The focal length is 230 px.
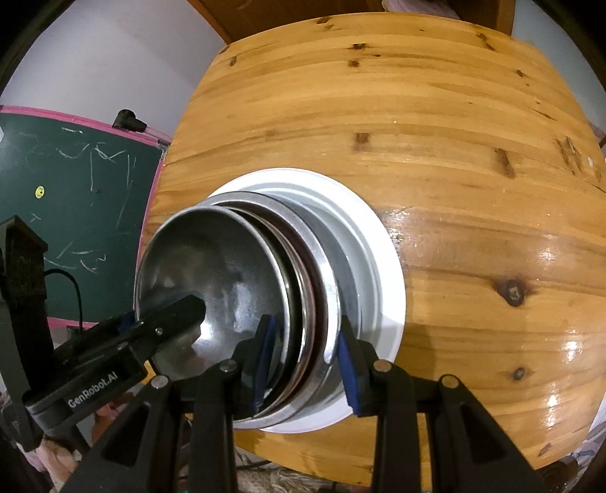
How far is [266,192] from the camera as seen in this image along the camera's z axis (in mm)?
190

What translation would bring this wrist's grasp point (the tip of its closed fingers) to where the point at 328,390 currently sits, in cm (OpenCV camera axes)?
(1.7, 5.4, 1.7)

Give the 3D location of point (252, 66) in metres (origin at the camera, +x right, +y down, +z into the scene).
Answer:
(-0.079, -0.303, 0.261)

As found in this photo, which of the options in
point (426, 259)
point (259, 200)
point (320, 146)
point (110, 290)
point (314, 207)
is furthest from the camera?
point (110, 290)

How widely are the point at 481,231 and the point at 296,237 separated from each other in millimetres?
145

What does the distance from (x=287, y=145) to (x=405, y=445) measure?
0.240m

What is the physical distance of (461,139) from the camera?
15.2cm

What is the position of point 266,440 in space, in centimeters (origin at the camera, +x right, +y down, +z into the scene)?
(-3.6, 17.7, 17.8)

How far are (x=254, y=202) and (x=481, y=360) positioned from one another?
201 mm

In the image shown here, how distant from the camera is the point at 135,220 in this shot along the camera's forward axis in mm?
469

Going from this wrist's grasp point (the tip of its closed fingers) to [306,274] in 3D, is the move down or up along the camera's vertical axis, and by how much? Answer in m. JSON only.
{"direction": "up", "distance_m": 0.030}

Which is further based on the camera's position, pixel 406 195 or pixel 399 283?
pixel 406 195

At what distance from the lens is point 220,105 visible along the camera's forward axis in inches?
10.45

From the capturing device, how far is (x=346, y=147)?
0.189 metres

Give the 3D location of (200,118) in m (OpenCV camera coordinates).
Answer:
(-0.157, -0.216, 0.277)

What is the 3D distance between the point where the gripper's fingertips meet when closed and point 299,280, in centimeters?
3.4

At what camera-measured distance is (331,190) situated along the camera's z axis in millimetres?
168

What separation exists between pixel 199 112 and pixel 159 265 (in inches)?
11.26

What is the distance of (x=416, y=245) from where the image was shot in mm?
160

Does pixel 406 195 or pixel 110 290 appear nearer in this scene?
pixel 406 195

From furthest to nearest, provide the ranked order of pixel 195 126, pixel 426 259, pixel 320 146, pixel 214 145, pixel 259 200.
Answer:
pixel 195 126
pixel 214 145
pixel 320 146
pixel 426 259
pixel 259 200

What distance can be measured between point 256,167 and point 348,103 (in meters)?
0.117

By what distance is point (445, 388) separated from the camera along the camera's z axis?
6.1 cm

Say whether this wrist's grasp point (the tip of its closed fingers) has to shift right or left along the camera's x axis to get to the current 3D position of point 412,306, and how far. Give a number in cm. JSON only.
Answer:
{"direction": "right", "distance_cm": 7.9}

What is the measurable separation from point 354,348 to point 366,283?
0.230 feet

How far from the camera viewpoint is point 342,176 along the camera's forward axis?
187 mm

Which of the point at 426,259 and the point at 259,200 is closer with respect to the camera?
the point at 259,200
